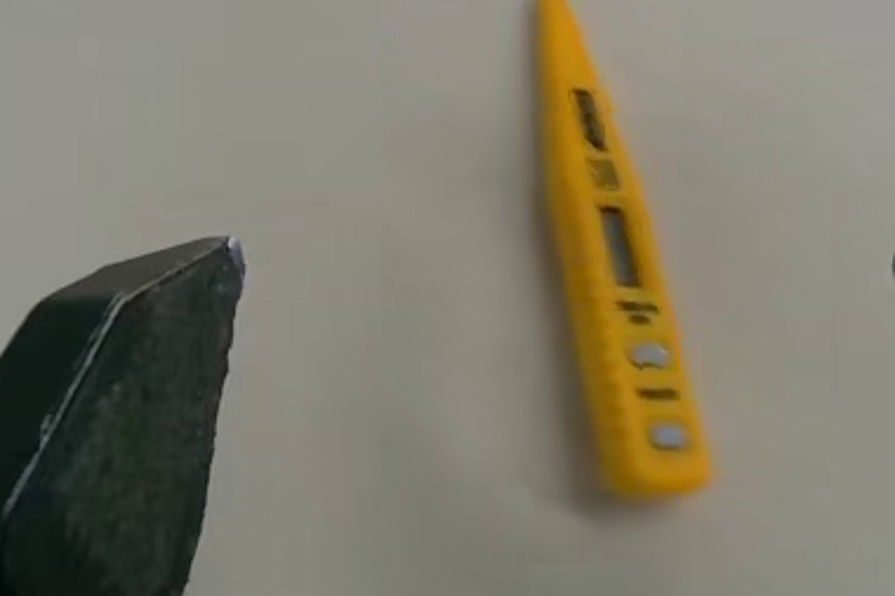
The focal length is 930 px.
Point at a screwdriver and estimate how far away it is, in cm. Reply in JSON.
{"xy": [648, 425], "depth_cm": 15.0}
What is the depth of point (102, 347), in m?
0.066
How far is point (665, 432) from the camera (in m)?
0.149
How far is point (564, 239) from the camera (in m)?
0.173
